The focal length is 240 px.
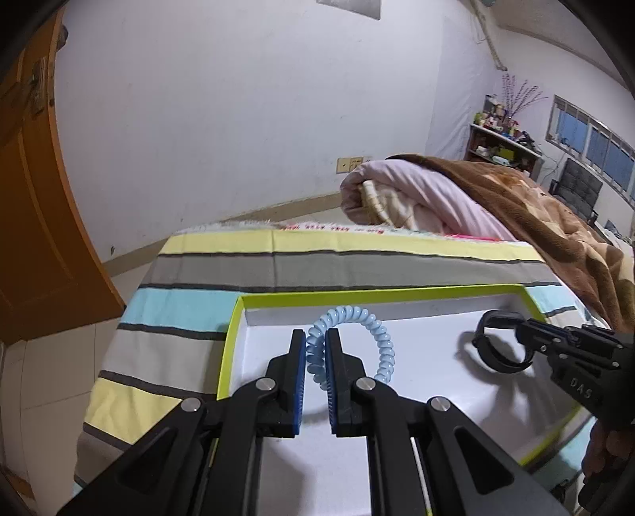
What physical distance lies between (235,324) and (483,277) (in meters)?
0.28

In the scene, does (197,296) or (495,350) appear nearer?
(495,350)

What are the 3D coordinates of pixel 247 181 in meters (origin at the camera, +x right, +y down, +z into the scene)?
(-0.310, -0.425, 1.057)

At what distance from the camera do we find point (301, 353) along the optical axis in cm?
9.8

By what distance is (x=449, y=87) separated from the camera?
1.22 meters

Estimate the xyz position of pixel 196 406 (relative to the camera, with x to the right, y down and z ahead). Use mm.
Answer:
(-36, 41, 61)

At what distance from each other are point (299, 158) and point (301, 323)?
110.7 cm

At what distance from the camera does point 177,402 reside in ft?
0.42

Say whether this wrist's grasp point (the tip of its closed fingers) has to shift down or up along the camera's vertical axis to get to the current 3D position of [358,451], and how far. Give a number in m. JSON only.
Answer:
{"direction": "down", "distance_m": 0.072}

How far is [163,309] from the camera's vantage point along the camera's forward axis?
187 millimetres

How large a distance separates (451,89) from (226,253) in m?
2.05

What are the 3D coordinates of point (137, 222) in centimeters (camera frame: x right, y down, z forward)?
(-79.2, -22.6, 86.7)

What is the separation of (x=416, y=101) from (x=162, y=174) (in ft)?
5.00

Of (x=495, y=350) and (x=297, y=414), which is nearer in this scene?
(x=297, y=414)

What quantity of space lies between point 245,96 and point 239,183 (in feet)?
1.34

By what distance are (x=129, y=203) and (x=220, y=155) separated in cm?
45.9

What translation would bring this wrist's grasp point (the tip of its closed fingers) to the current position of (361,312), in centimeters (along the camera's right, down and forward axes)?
(2.7, -1.2, 0.2)

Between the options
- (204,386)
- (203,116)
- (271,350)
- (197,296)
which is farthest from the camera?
(203,116)

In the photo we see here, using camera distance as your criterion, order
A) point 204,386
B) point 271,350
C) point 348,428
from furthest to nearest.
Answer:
point 271,350
point 204,386
point 348,428

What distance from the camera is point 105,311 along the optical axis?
2.228ft

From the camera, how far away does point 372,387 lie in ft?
0.24

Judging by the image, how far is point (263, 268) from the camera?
0.775ft

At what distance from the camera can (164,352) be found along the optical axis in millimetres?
156

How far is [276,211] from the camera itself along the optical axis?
1.23m

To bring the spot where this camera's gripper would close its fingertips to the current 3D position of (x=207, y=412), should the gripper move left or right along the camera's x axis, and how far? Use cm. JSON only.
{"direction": "left", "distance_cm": 3.4}

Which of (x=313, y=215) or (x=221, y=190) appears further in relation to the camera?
(x=313, y=215)

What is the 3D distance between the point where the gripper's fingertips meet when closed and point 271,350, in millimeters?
52
